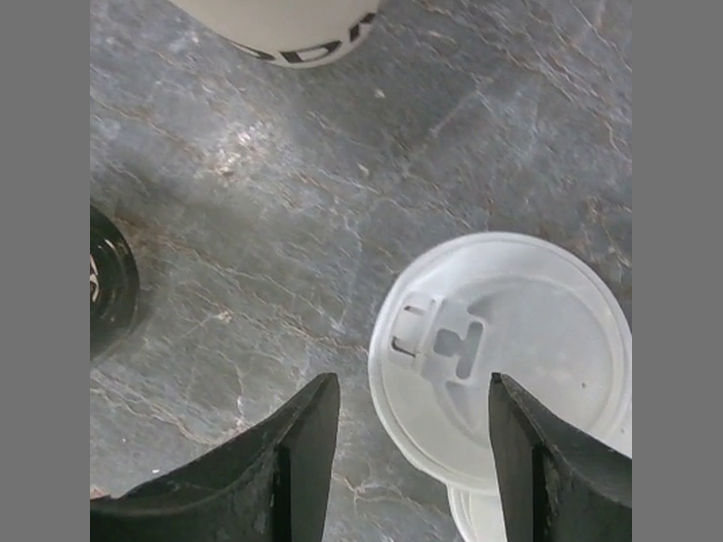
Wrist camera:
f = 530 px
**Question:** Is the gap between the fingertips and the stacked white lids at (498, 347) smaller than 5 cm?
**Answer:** yes

